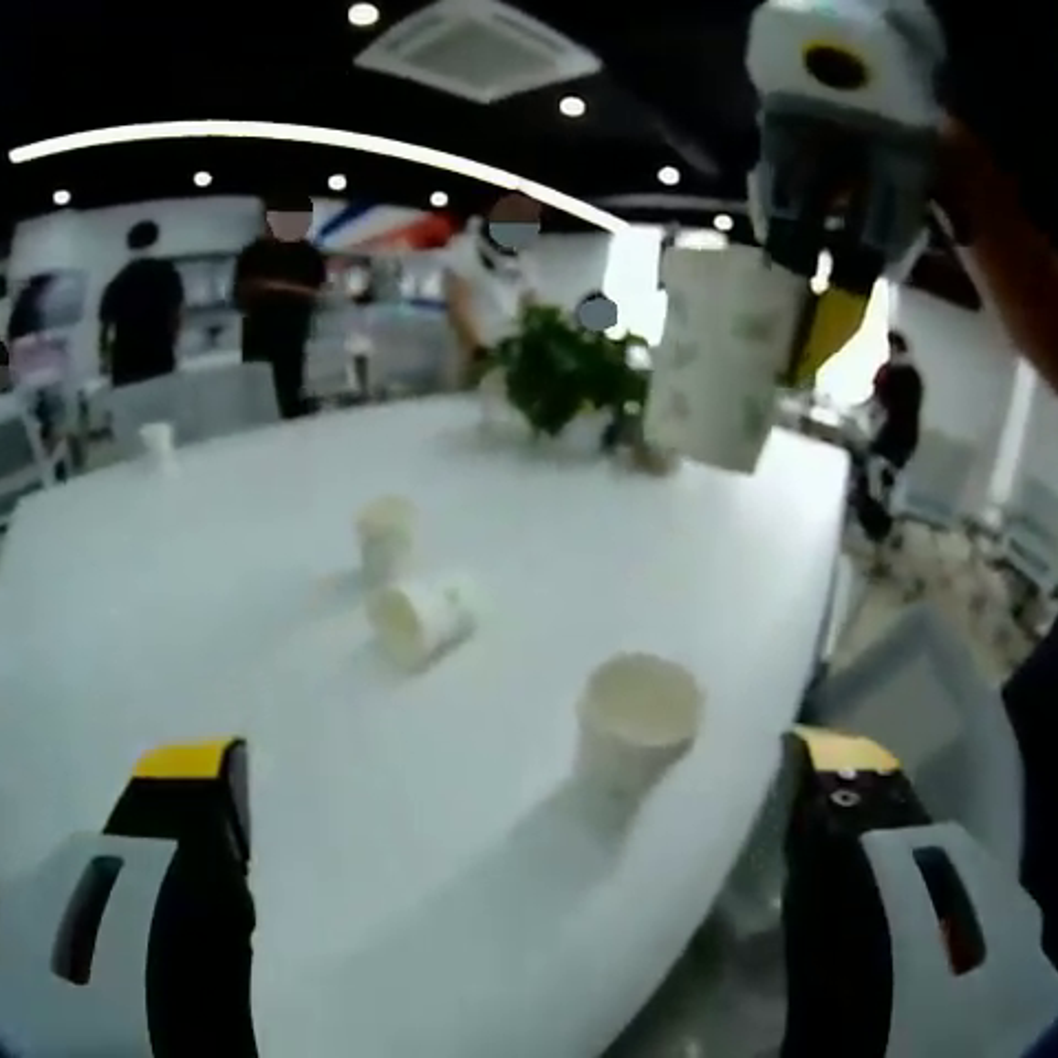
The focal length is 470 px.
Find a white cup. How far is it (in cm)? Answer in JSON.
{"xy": [422, 618], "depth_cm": 45.1}
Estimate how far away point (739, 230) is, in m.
4.510
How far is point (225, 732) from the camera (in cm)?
35.8
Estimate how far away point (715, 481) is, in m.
1.143
